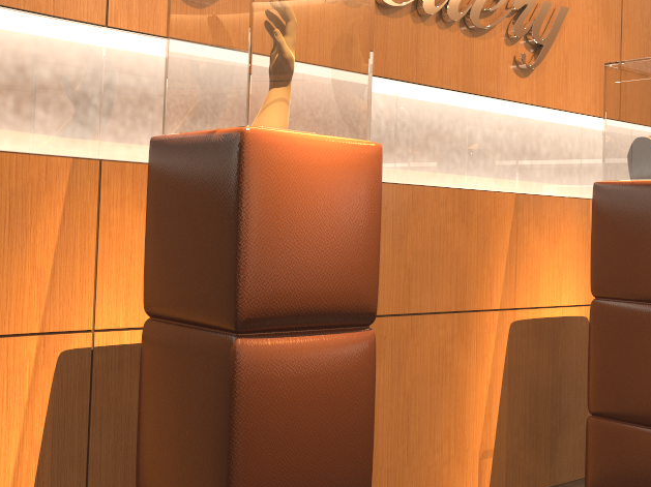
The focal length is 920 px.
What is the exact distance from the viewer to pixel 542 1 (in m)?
4.08

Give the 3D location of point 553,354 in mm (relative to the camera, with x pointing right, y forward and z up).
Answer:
(1055, 4251, -512)

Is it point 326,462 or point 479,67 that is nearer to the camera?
point 326,462

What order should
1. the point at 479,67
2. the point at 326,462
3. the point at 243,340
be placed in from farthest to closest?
the point at 479,67 > the point at 326,462 > the point at 243,340

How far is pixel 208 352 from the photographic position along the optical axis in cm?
223

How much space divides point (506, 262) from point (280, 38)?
2.08 meters

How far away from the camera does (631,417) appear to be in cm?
367

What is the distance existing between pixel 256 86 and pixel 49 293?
0.96 m

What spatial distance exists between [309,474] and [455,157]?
186 cm

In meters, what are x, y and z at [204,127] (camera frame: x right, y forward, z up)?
(-0.31, 2.32, 0.29)

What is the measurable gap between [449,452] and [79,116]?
2063mm

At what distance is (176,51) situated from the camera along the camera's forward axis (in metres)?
2.43

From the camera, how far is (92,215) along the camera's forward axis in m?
2.77

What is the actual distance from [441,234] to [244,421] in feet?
5.82

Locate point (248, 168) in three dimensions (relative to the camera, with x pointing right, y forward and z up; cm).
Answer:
(-18, 215, 18)

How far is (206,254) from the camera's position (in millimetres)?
2231

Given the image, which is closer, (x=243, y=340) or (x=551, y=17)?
(x=243, y=340)

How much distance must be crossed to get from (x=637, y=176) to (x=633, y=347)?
0.69 m

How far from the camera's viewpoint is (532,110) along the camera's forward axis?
4.11 m

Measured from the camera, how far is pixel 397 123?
3571mm

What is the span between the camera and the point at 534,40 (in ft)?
13.2

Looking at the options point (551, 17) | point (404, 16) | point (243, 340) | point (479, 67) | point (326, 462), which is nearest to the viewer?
point (243, 340)
